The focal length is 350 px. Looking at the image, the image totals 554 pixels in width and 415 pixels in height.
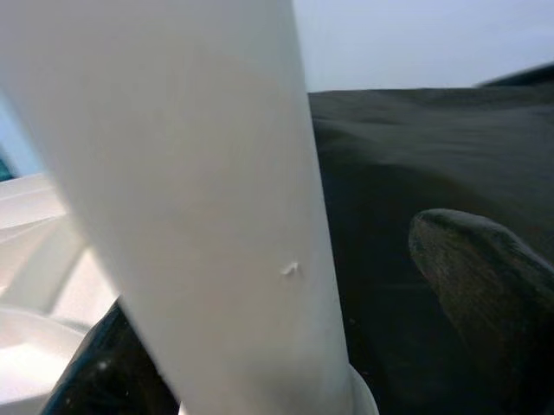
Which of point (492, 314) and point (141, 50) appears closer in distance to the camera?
point (141, 50)

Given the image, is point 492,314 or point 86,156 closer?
point 86,156

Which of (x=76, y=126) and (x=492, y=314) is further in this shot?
(x=492, y=314)

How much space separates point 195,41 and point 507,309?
7.2 cm

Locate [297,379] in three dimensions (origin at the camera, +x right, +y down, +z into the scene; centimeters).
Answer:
(0.4, 3.5, 6.8)

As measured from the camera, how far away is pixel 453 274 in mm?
75

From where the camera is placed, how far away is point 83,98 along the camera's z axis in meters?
0.046

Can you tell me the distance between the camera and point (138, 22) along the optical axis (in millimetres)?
48

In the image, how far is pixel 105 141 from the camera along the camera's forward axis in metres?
0.048

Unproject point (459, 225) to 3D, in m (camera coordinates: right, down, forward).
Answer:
(0.041, 0.005, 0.078)

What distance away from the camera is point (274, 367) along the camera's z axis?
0.063 m

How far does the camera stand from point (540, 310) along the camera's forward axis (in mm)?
55

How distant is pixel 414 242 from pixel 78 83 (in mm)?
87

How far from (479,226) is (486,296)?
0.016 meters

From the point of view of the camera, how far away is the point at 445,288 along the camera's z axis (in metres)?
0.082

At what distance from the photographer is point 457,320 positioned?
8.0 cm

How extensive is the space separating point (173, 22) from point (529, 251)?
3.18 inches

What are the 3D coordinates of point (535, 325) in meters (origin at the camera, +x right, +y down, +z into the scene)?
(0.042, 0.020, 0.057)

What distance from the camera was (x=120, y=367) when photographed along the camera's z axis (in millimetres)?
61
